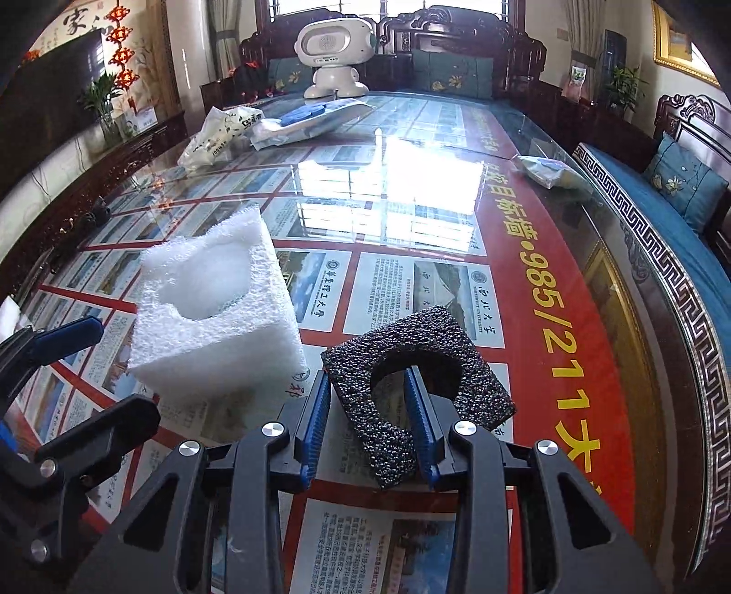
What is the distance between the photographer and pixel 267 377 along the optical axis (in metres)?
0.129

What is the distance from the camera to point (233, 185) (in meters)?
0.301

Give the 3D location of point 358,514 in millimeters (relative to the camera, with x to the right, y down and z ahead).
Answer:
(-2, 92, 99)

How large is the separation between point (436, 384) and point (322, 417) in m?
0.061

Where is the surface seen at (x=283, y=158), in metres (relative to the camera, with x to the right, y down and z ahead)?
(-0.114, -0.209, 0.346)

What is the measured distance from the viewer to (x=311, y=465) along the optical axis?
0.238ft

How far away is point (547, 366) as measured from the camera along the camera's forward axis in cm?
14.0

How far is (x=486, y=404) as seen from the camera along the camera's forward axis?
0.339 feet

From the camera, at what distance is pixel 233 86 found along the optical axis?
50.47 inches

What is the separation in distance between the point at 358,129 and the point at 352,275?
372 mm

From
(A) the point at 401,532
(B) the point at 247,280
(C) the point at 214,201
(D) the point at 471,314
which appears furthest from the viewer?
(C) the point at 214,201

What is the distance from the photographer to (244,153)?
1.252 feet

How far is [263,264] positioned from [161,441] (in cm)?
12.0

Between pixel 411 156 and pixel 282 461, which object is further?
pixel 411 156

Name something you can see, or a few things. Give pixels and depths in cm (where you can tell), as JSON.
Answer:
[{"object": "crumpled white bag", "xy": [219, 133], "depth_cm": 34.1}, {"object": "black foam block", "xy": [474, 372], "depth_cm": 11.3}, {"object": "flat plastic packet", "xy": [315, 119], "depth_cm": 36.4}, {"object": "glass-topped table", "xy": [457, 201]}]

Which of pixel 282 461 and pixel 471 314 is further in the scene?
pixel 471 314

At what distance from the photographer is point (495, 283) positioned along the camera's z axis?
7.22 inches

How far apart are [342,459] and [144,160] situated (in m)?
1.901
